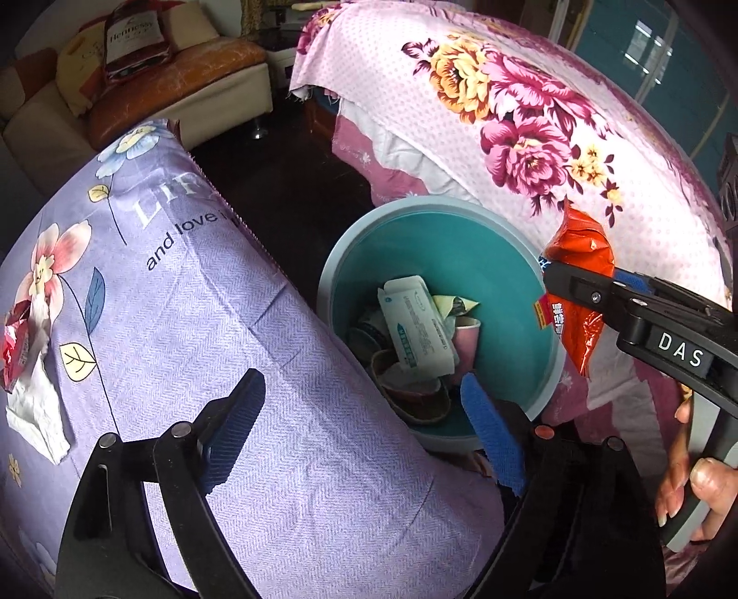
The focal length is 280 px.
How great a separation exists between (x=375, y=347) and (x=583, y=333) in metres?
0.242

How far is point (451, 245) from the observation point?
314 millimetres

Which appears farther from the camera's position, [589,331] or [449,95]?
[449,95]

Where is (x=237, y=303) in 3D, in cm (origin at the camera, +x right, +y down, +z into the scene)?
(-7.2, 0.2, 15.4)

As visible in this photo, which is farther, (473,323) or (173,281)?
(473,323)

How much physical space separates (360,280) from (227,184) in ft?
2.754

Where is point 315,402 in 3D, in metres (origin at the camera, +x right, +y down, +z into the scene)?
(-0.023, 0.052, 0.135)

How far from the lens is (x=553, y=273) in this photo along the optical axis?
0.125m

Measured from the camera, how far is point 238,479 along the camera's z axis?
0.116 meters

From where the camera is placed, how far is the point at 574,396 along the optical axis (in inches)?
14.76

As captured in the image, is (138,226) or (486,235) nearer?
(138,226)

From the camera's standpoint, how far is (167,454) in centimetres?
5.6

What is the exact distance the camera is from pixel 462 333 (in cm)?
34.7

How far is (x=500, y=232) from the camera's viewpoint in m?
0.266

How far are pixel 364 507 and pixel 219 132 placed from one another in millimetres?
1071

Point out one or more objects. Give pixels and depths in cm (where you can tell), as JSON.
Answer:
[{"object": "sofa", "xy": [139, 88]}, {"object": "pink cup", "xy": [466, 337], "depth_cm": 35.0}, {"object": "pink floral cloth", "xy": [531, 138], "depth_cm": 25.5}, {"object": "white carton", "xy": [418, 332], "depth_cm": 31.7}, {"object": "teal trash bin", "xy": [503, 258], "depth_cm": 28.5}, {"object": "purple floral cloth", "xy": [185, 323], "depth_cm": 14.9}]

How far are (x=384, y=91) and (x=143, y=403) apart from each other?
0.497 m

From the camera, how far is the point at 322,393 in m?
0.138
